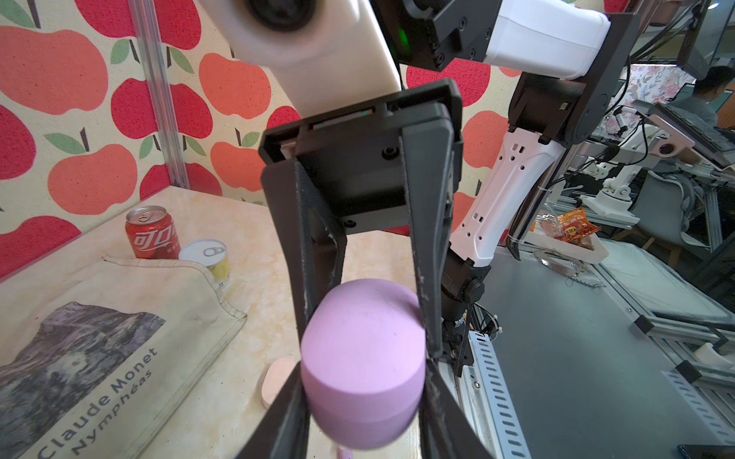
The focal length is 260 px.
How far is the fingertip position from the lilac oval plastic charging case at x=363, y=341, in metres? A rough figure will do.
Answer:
0.02 metres.
